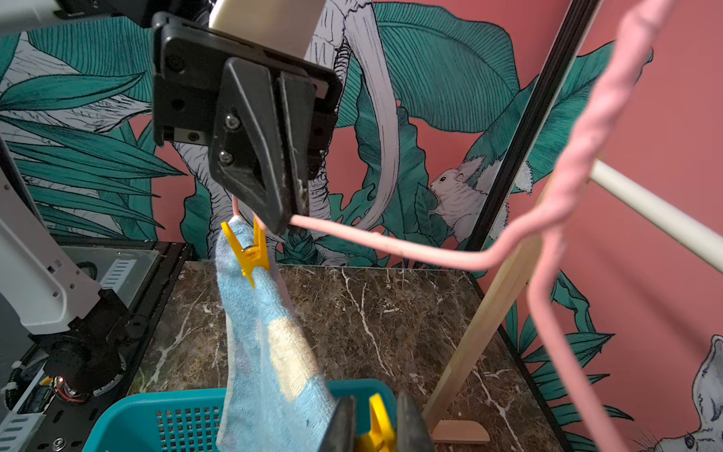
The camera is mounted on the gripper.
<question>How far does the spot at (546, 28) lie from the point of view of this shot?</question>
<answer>about 58.3 cm</answer>
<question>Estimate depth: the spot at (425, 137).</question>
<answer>about 66.3 cm</answer>
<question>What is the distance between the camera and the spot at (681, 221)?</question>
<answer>about 16.3 cm</answer>
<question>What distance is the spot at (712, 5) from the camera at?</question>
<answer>about 39.7 cm</answer>
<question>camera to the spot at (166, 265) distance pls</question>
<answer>about 66.9 cm</answer>
